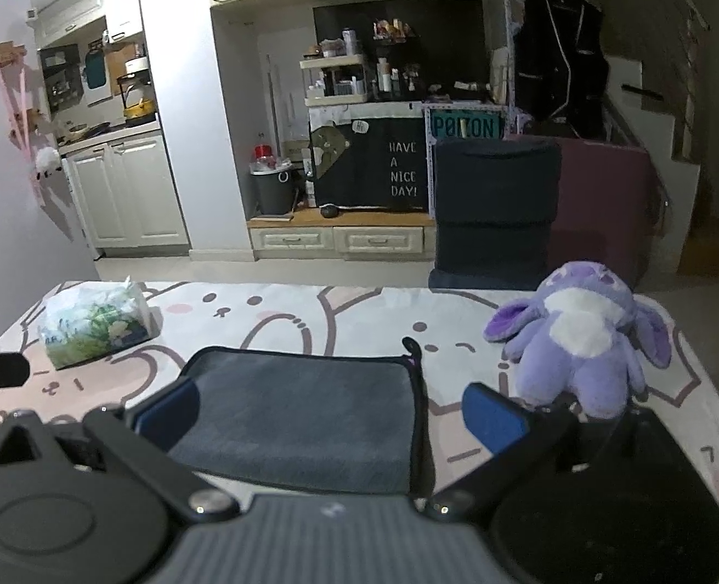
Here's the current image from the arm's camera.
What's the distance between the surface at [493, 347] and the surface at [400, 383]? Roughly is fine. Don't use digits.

Five inches.

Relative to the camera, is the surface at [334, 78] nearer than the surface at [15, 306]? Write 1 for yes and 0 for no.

0

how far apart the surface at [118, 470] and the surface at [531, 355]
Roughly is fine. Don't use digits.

Sixteen inches.

